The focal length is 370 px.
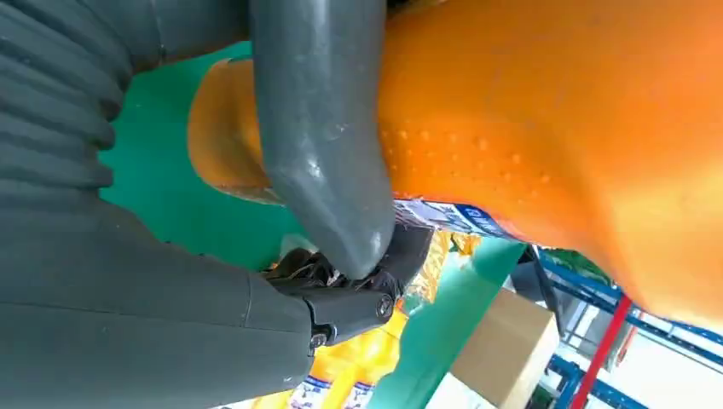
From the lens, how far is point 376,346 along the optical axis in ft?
1.36

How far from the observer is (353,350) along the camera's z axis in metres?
0.40

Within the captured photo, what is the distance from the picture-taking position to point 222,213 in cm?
30.6

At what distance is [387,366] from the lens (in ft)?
1.42

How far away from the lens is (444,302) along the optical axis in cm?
63.1

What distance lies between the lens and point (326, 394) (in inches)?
15.28

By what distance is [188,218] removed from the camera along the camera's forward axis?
288 mm

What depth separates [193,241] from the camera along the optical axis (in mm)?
294

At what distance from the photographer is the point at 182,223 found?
285mm
